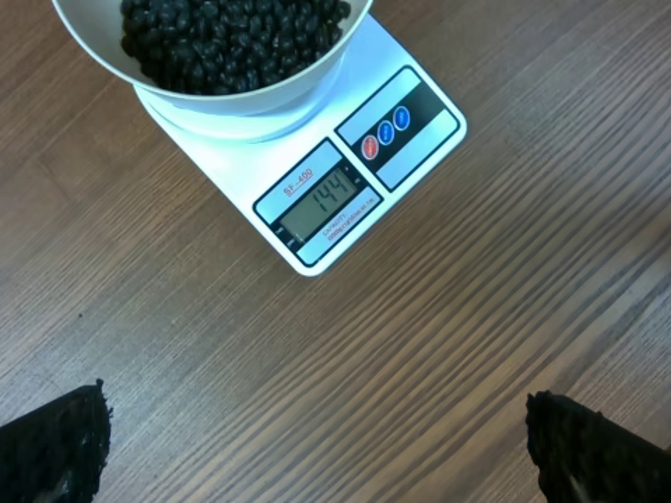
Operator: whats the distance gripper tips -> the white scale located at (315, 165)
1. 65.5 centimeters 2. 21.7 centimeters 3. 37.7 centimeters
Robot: 2. 21.7 centimeters
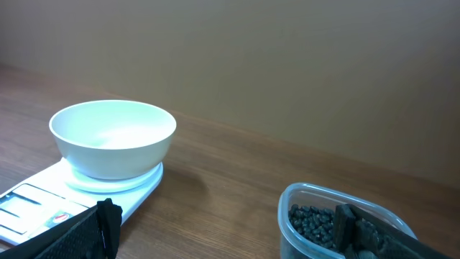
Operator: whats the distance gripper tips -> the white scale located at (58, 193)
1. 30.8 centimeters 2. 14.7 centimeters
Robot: 1. 30.8 centimeters
